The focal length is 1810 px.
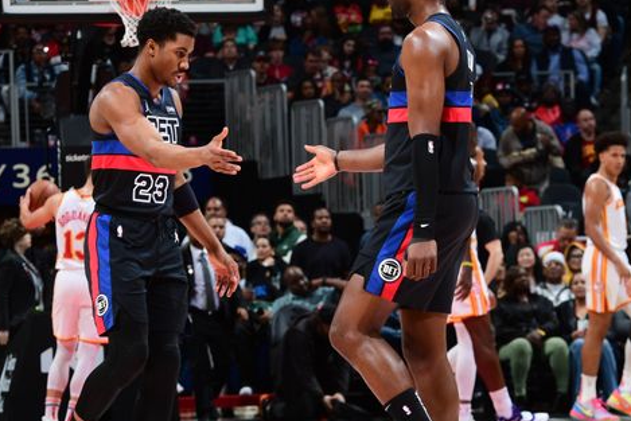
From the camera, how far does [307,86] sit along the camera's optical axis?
66.5 ft

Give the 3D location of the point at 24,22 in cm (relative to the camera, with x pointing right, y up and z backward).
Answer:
(-239, 155, -1487)

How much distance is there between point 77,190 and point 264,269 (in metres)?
4.44

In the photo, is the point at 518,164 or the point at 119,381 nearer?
the point at 119,381

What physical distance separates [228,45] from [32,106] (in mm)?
2380

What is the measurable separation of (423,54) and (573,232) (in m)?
9.78

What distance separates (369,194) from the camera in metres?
19.7

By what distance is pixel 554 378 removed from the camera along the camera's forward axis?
50.1 ft

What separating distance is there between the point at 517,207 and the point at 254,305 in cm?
293

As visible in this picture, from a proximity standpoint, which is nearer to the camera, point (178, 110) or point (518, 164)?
point (178, 110)

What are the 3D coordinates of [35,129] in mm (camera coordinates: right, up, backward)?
(-3109, 897, -20118)

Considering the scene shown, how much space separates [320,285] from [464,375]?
3.30 meters

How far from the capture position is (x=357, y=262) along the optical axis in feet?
23.2

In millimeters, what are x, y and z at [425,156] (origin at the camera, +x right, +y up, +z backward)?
(412, 201, -6767)

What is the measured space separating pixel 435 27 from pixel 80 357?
543 centimetres

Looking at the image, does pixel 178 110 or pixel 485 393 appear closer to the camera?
pixel 178 110

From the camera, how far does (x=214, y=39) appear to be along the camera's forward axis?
72.3 ft

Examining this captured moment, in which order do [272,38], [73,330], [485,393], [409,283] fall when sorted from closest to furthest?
[409,283] < [73,330] < [485,393] < [272,38]

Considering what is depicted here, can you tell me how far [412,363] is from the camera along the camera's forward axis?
7.17m

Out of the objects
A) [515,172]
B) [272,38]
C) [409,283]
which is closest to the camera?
[409,283]

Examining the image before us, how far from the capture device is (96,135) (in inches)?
301

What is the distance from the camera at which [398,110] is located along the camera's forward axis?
23.2 ft

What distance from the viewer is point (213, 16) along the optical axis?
15274 mm
